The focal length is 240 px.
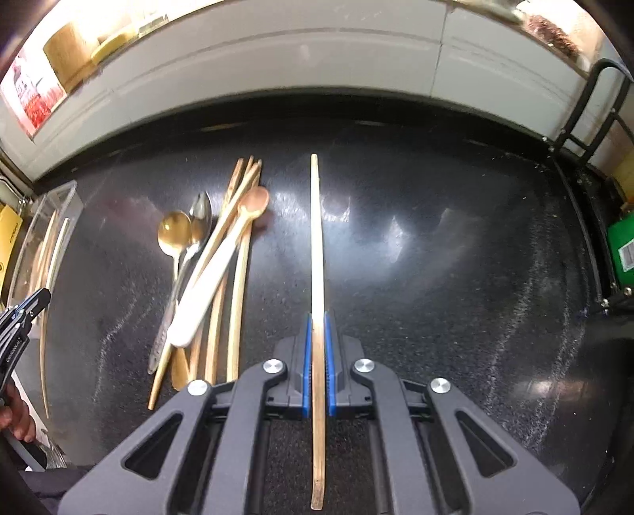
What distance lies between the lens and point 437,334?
15.7cm

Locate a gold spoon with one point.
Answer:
[173,234]

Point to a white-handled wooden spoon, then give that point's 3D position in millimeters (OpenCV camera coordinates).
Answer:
[210, 293], at (-79, 25, 166)

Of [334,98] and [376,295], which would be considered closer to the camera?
[376,295]

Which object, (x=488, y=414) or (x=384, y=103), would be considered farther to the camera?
(x=384, y=103)

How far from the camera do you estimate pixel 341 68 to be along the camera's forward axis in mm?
205

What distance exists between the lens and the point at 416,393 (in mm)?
67

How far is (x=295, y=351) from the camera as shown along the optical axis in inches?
3.41

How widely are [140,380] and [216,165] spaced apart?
0.236 metres

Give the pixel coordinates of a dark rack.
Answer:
(587, 103)

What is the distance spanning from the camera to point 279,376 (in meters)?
0.072

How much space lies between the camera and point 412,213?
0.654 feet

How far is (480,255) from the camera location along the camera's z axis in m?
0.179

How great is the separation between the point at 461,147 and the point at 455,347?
229 millimetres

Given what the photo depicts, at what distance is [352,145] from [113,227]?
30.9 centimetres

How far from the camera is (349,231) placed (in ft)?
0.642

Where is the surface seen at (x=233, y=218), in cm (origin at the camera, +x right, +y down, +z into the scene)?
(-7.3, -3.6, 19.9)

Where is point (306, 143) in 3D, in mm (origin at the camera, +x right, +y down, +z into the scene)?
(-13, -128, 244)

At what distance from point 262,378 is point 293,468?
122 mm

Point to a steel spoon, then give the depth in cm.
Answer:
(200,214), 19.5 cm

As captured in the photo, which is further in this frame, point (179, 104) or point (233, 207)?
point (179, 104)
